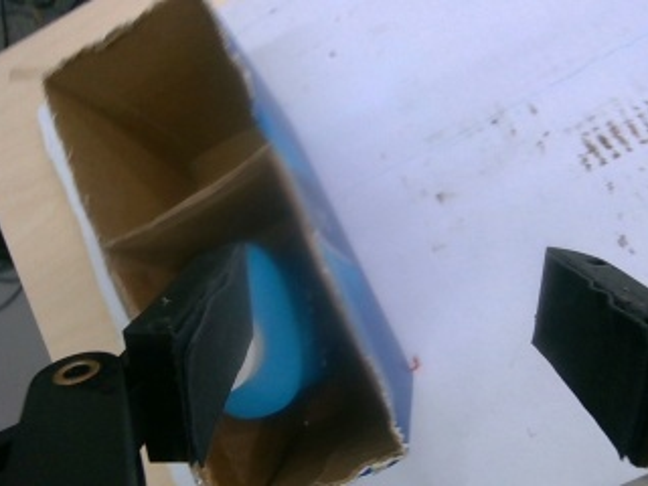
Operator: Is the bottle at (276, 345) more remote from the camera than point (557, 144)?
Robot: No.
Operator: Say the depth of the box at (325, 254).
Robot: 21 cm.
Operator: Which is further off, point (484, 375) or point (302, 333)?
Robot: Point (484, 375).
